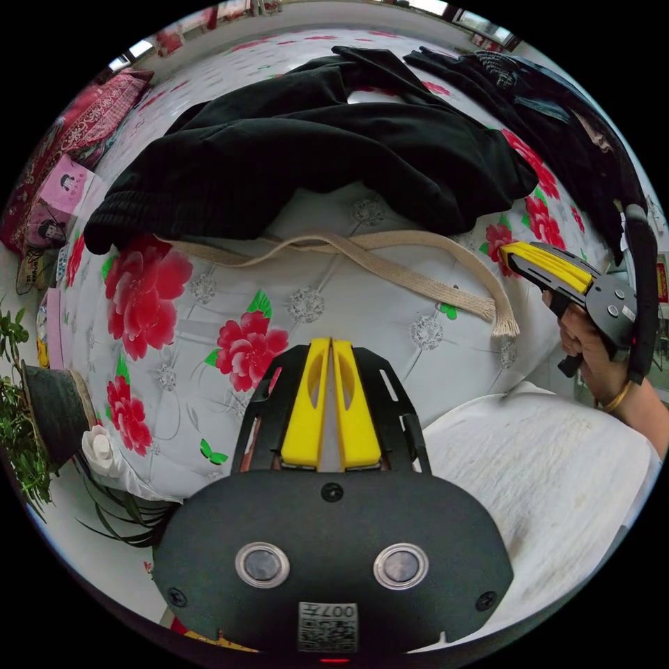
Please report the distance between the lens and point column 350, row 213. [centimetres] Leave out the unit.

16.1

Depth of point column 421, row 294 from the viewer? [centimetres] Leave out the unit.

16.3

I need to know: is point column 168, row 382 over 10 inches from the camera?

no

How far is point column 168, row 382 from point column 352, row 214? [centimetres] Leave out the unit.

25.6

